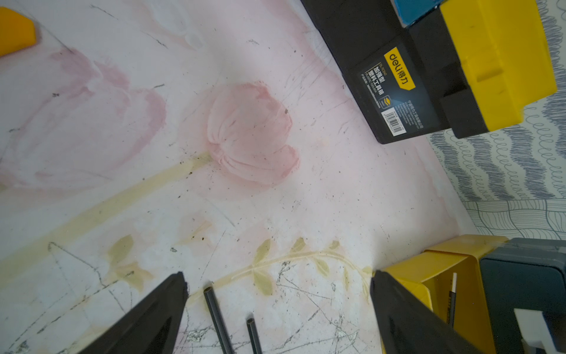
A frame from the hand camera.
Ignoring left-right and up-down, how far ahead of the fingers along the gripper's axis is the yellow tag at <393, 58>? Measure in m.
0.22 meters
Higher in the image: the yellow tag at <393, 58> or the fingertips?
the yellow tag at <393, 58>
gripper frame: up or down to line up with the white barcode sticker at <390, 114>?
up
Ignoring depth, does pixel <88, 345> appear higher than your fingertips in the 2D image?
no
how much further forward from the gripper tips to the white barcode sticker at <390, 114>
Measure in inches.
9 inches
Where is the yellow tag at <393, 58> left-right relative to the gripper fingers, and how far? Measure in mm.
right 145 millimeters
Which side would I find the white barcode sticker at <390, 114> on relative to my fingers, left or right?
right
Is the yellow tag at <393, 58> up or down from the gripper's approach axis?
up
